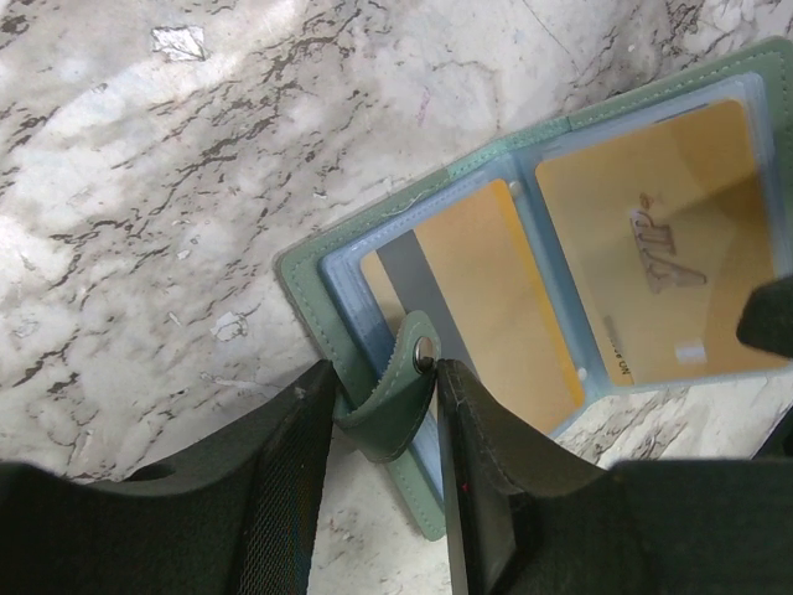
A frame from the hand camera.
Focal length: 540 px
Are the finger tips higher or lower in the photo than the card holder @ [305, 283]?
lower

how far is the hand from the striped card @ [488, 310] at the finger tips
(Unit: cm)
4 centimetres

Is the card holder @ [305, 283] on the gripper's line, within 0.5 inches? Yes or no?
no

